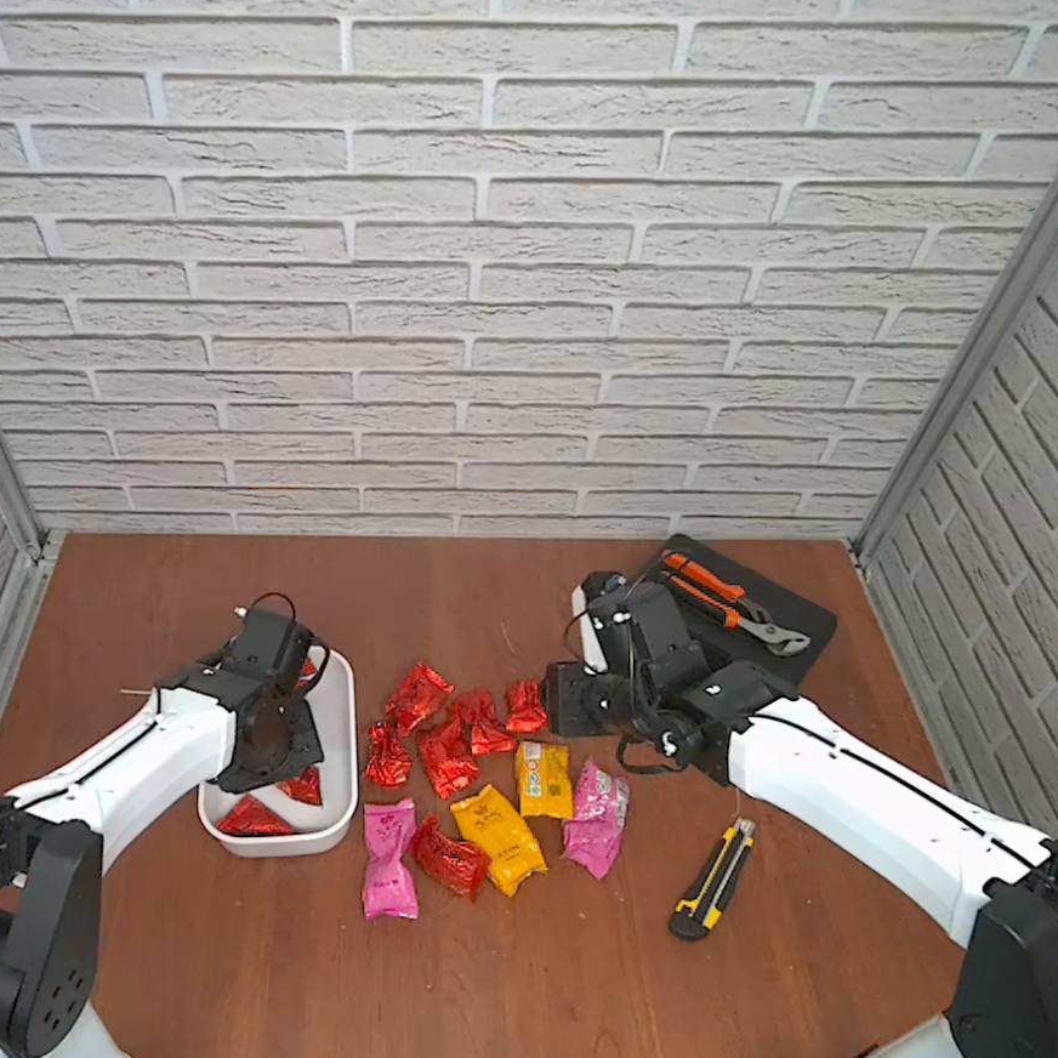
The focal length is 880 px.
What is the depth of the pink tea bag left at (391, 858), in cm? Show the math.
Endpoints: (391, 801), (391, 916)
Actual size ≈ 11.5 cm
Size in the image = 916 - 801 = 115 px
Distance = focal length * actual size / size in the image = 880 * 11.5 / 115 = 88.0 cm
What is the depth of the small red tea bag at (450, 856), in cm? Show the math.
Endpoints: (418, 823), (483, 889)
Actual size ≈ 9.2 cm
Size in the image = sqrt((483 - 418)^2 + (889 - 823)^2) = 93 px
Distance = focal length * actual size / size in the image = 880 * 9.2 / 93 = 87.1 cm
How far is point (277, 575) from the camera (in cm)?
120.1
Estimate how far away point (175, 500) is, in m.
1.218
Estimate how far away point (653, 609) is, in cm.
66.3
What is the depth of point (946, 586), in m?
1.104
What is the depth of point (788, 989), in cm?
85.4
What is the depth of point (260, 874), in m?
0.925
